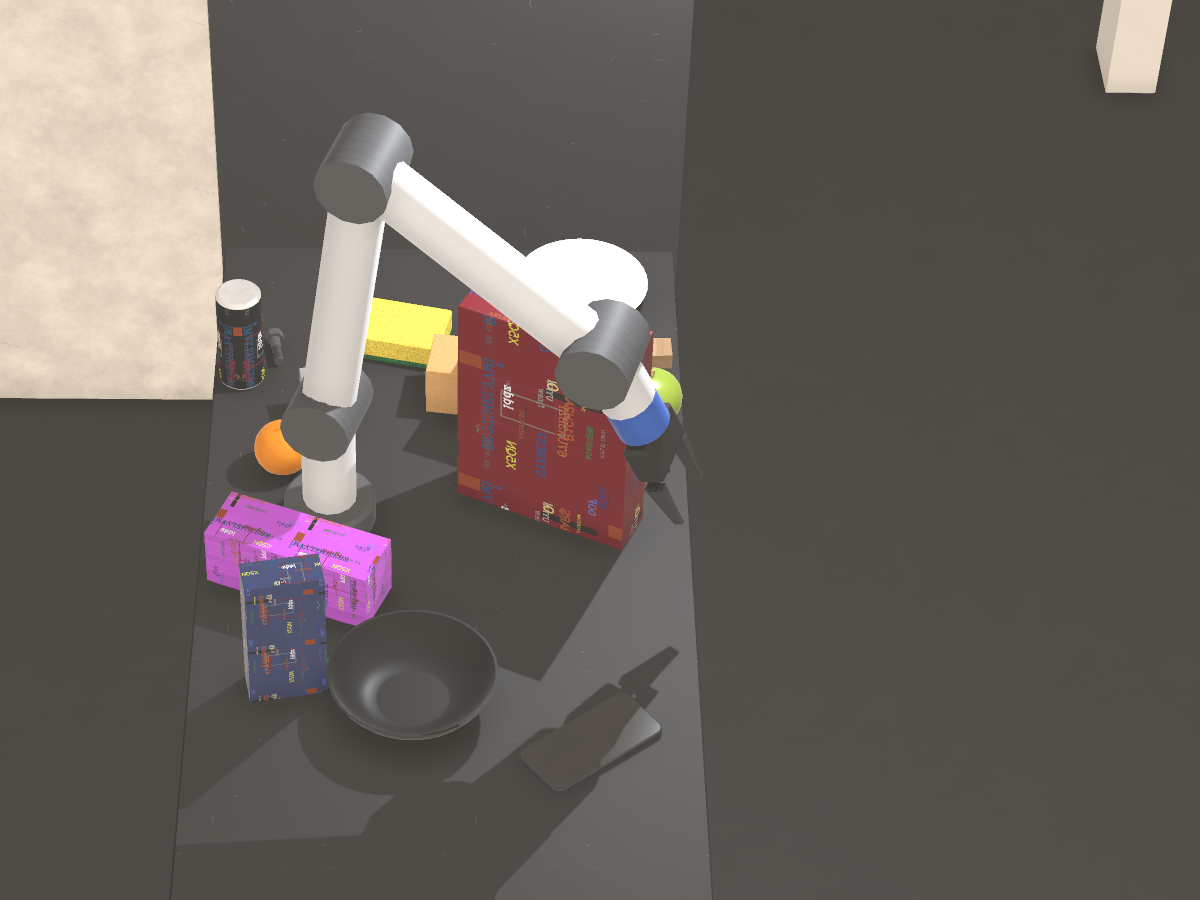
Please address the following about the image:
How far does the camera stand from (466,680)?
143.53 inches

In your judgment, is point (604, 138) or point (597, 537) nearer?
point (597, 537)

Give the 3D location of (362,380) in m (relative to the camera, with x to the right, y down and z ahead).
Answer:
(-0.262, -0.077, 3.718)

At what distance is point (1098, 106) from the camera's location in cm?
592.4

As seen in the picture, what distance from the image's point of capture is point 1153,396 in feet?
17.661

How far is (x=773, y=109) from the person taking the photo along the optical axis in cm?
588.7

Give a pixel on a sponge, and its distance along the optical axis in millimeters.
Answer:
(404, 332), 4014 millimeters

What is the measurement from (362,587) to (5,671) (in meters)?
1.361

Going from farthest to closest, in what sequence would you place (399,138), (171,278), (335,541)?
(171,278) → (335,541) → (399,138)

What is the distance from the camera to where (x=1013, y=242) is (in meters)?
5.648

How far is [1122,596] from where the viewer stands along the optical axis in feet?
16.598

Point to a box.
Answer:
(300, 534)

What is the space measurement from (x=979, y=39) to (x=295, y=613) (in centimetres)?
285.0

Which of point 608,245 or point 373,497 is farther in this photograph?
point 608,245

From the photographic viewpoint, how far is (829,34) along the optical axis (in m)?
6.050

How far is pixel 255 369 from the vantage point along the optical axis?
396.5 centimetres

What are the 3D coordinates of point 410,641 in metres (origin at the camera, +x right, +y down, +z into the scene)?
(-0.207, 0.209, 3.675)

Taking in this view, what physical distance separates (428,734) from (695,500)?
5.516ft

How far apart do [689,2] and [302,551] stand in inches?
32.94
